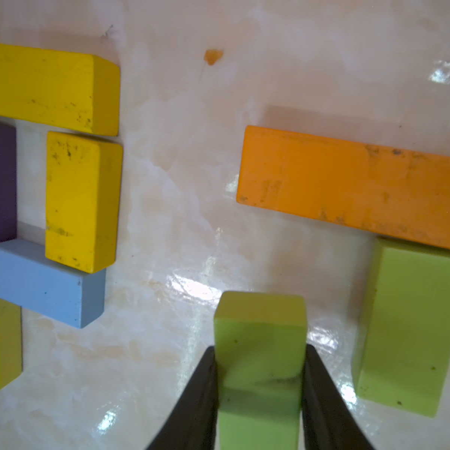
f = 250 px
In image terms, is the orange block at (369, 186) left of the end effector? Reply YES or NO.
NO
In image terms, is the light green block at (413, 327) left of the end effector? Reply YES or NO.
NO
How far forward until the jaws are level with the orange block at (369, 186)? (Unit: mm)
24mm
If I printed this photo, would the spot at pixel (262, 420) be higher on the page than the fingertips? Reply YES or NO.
NO
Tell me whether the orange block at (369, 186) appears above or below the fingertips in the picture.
above
